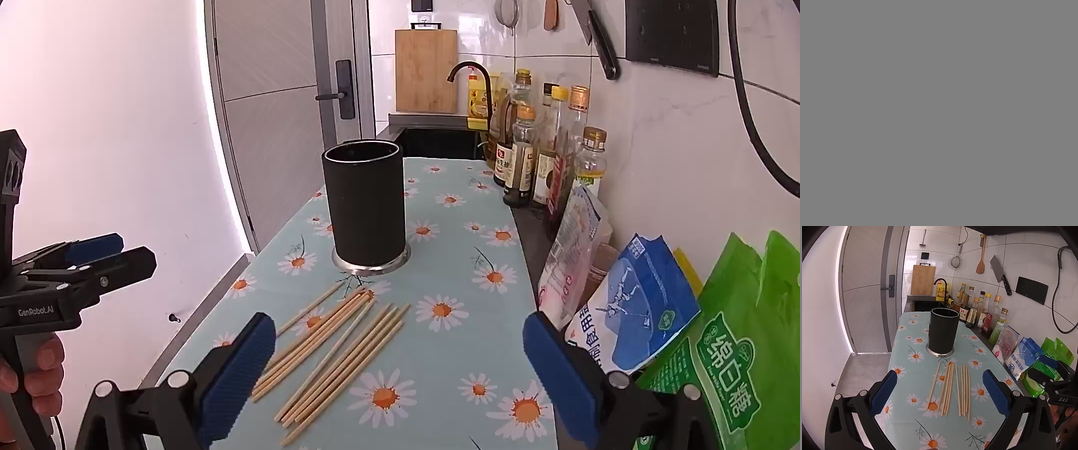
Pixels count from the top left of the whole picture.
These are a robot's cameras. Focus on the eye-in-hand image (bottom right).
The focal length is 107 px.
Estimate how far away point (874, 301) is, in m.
1.073
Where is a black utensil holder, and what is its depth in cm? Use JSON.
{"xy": [942, 333], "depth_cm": 36.0}
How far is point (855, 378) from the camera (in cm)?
105.6
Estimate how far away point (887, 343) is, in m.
1.467
